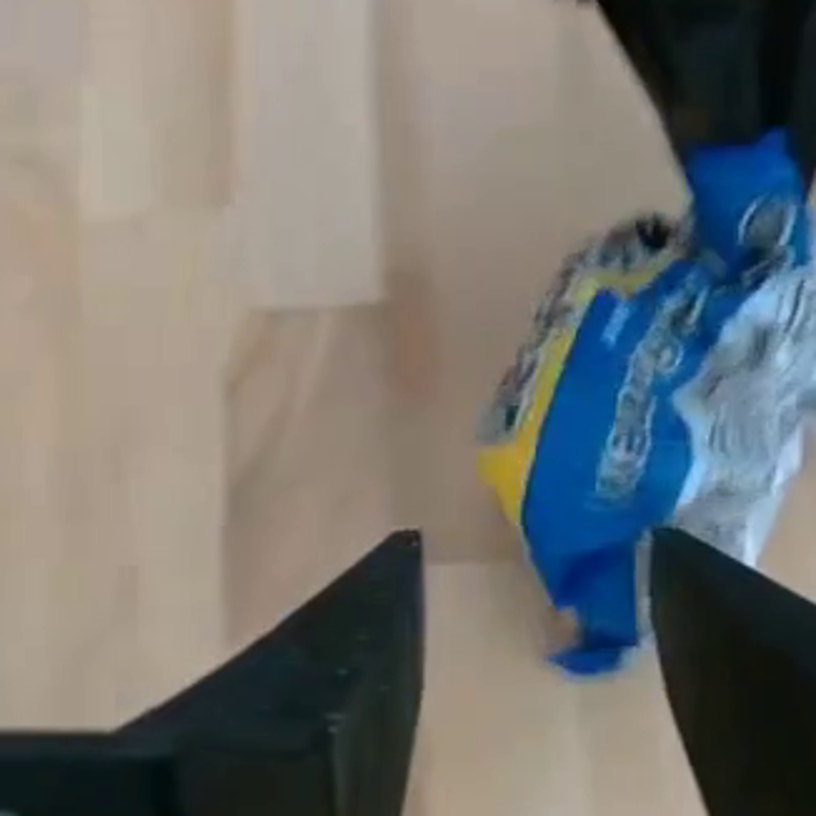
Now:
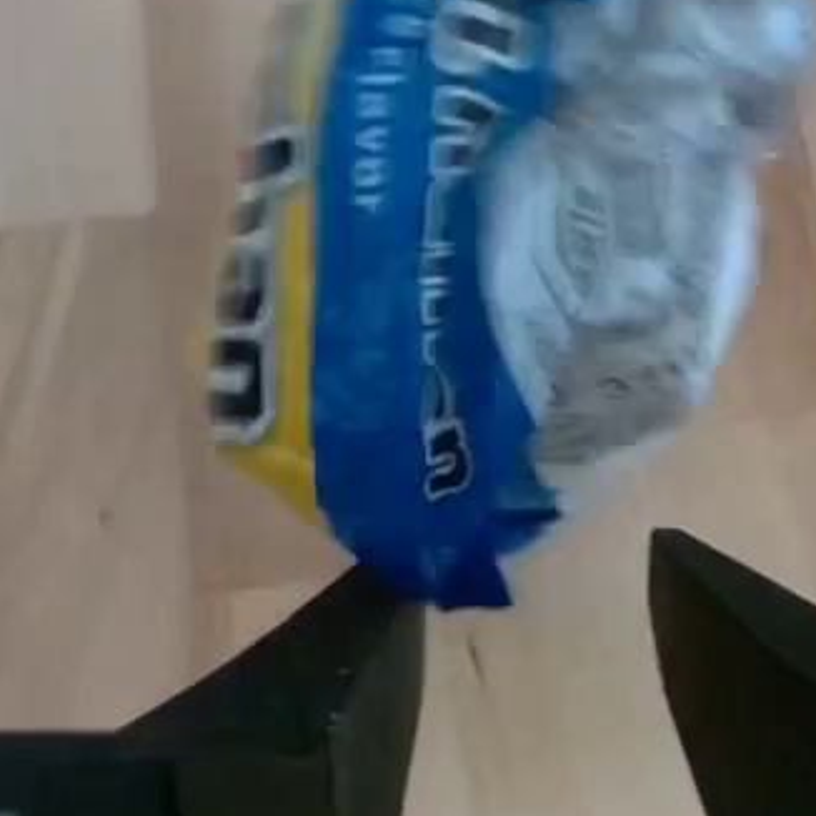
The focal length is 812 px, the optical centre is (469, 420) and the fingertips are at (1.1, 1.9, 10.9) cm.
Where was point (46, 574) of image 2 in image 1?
[296, 545]
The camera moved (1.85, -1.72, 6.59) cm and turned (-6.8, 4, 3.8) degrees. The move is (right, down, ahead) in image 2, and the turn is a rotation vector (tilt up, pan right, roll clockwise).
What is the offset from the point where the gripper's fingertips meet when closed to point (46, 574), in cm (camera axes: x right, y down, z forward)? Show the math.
In image 1: (296, 545)
Lens distortion: small
With the camera's turn undone = (296, 545) rotated by (6.8, -4, -3.8) degrees = (244, 462)
Shift in x = 244 - 46 = 198 px
Pixels from centre = 244 - 469 = -225 px
Depth = (focal length × move right - pixels from centre × move ahead) / shift = (812 × 1.85 - (-225) × 6.59) / 198 = (1502.2 - (-1482.75)) / 198 = 2984.95 / 198 = 15.1 cm
Right of the camera = (x - centre x) × depth / focal length = (46 - 469) × 15.1 / 812 = -7.9 cm
Down from the camera = (y - centre y) × depth / focal length = (574 - 420) × 15.1 / 812 = 2.9 cm
Offset = (right, down, depth) - fingertips = (-7.9, 2.9, 15.1) - (1.1, 1.9, 10.9) = (-9.0, 1.0, 4.2) cm
Between the fingers? no
